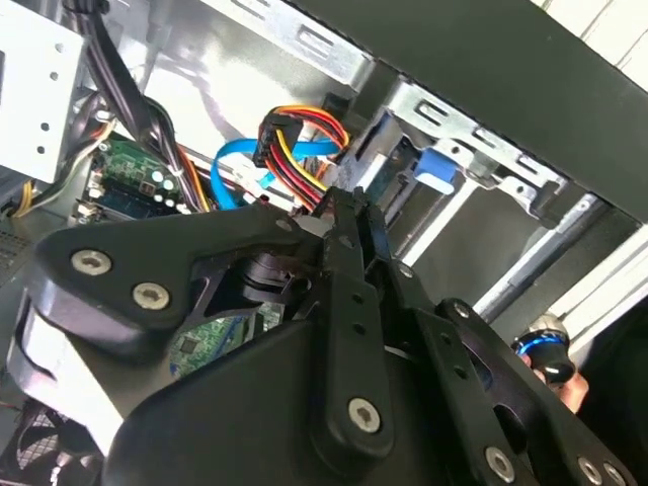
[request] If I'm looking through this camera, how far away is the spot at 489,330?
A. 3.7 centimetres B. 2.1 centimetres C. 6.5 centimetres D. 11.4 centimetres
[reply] D
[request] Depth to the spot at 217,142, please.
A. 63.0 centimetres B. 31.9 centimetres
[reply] B
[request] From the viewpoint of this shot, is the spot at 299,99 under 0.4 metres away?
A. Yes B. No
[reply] A
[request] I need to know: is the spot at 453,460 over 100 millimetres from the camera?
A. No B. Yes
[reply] A
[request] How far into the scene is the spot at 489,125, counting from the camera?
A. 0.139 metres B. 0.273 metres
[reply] A
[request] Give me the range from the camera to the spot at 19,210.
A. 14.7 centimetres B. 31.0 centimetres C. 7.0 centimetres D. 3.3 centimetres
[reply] B
